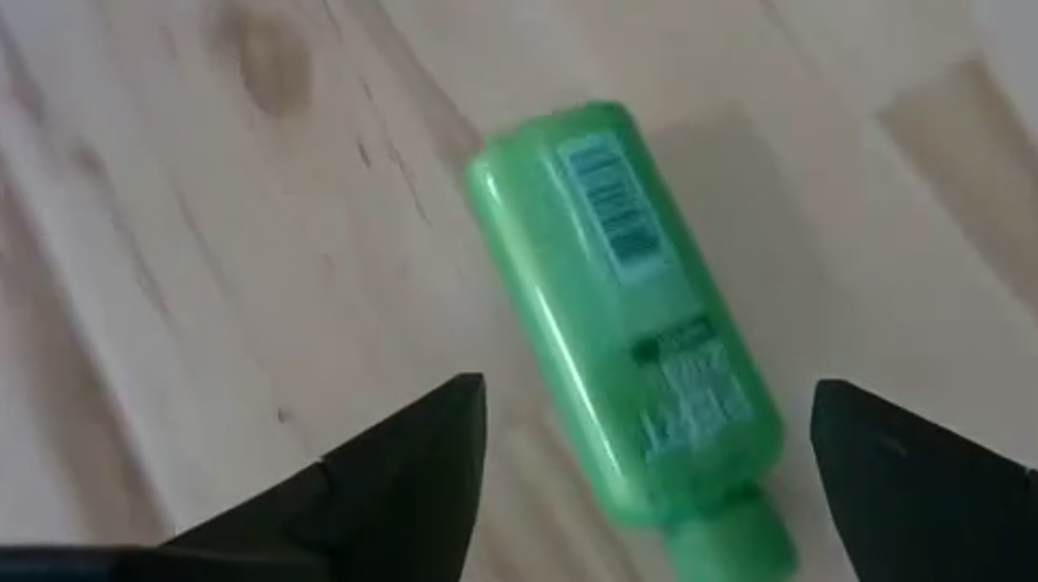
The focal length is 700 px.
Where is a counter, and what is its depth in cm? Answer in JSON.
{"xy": [1017, 212], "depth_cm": 15.6}
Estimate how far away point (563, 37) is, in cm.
16.6
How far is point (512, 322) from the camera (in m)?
0.150
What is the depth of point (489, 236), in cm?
13.6
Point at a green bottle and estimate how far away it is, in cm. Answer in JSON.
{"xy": [626, 317], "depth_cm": 12.3}
